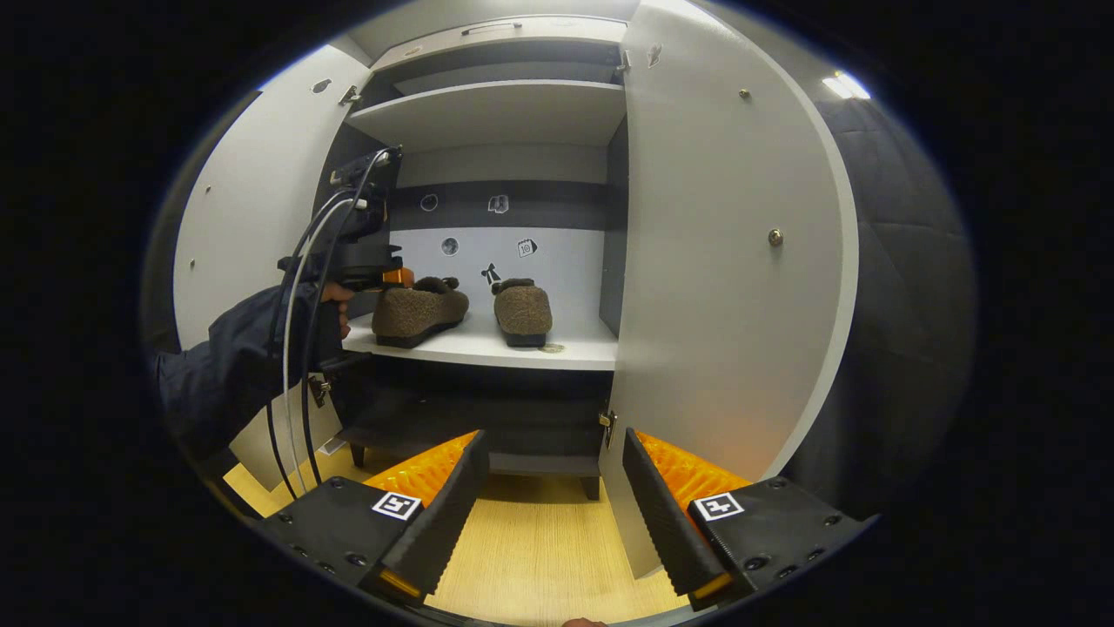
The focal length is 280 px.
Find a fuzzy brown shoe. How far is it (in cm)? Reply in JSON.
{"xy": [524, 314], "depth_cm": 36.0}
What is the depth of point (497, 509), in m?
0.355
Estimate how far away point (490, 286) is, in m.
0.585
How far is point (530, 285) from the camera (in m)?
0.402
